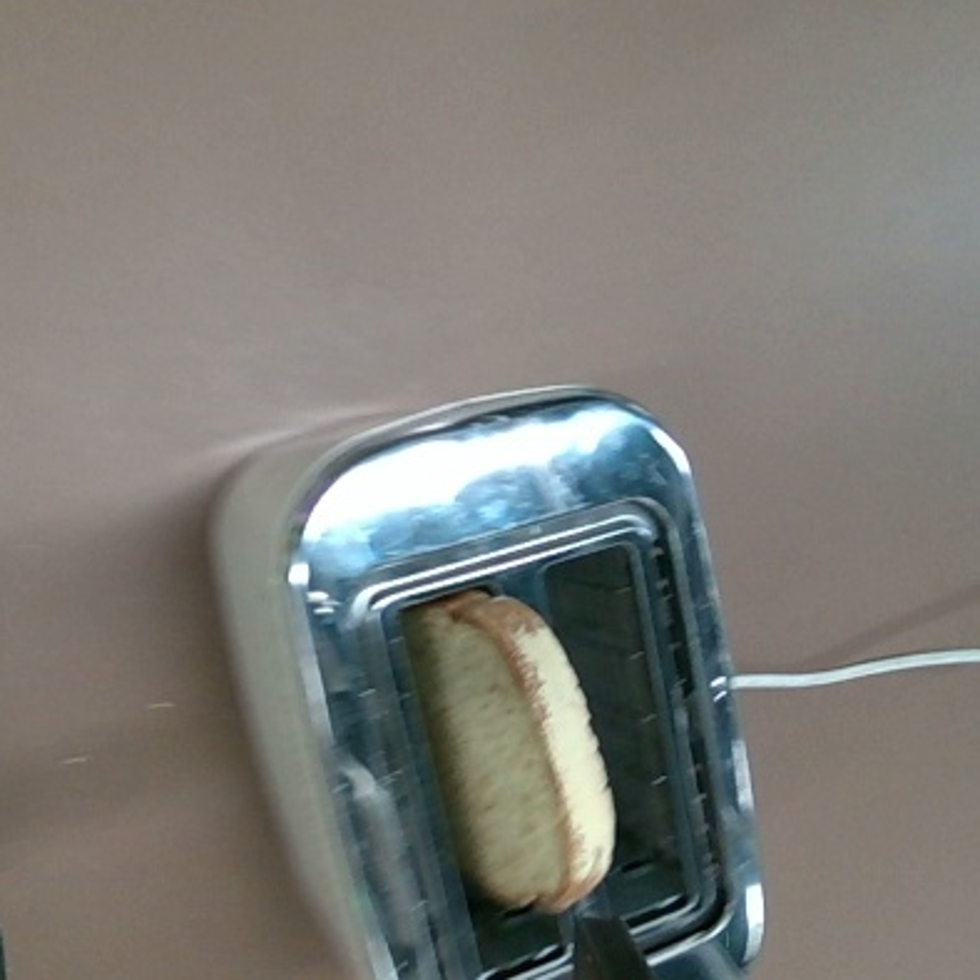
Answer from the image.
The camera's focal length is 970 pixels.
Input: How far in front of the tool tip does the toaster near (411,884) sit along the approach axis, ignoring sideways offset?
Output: 15 centimeters in the pointing direction.
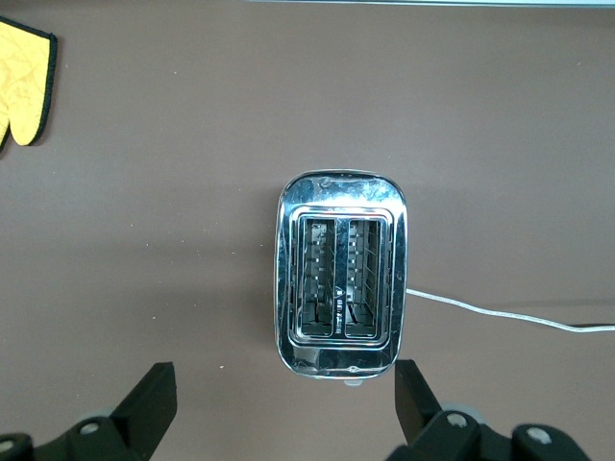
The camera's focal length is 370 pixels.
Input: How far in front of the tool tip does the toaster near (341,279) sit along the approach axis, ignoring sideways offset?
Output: 26 centimeters in the pointing direction.
